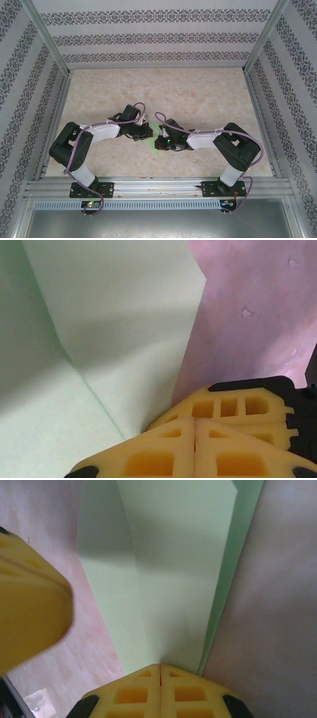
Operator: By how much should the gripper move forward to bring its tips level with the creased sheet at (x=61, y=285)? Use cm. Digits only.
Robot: 2.3
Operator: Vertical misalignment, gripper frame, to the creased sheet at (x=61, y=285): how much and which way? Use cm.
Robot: up: 3.9
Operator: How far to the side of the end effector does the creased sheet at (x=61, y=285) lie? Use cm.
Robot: left: 4.2
